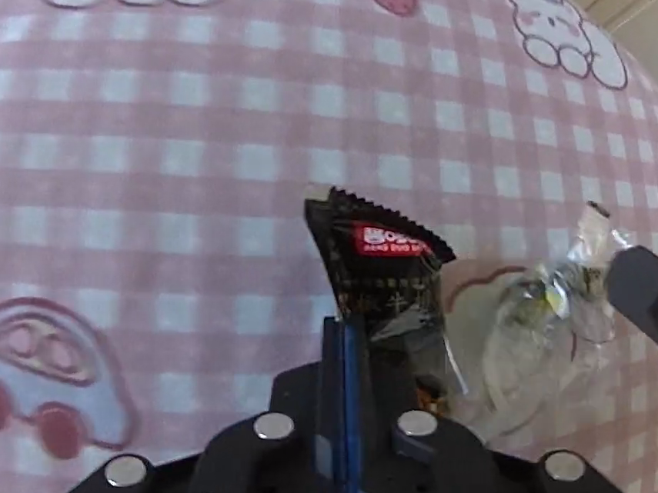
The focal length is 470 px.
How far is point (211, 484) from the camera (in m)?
0.062
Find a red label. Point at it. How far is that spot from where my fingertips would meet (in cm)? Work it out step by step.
Where the fingertips would meet: pixel (336, 333), depth ~ 13.1 cm
Red label: pixel (372, 240), depth ~ 12.9 cm
Forward = object depth - fingertip depth = 12.9 - 13.1 = -0.2 cm
Right of the fingertips ~ 1.0 cm
Down from the fingertips ~ -2.7 cm
Total distance = sqrt(forward**2 + right**2 + down**2) = sqrt((-0.2)**2 + 1.0**2 + (-2.7)**2) = 2.9 cm
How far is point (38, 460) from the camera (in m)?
0.108
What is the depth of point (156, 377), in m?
0.126
